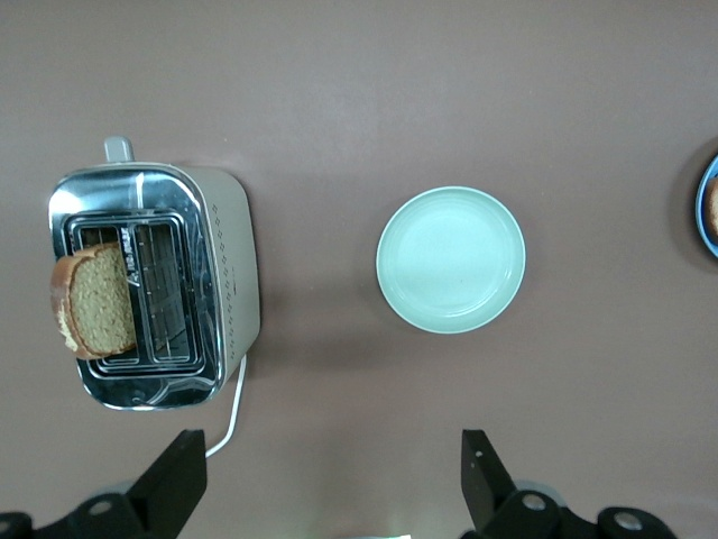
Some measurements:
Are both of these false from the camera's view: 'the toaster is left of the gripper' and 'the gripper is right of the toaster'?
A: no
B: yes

A

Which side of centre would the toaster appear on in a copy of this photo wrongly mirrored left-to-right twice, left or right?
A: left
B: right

A

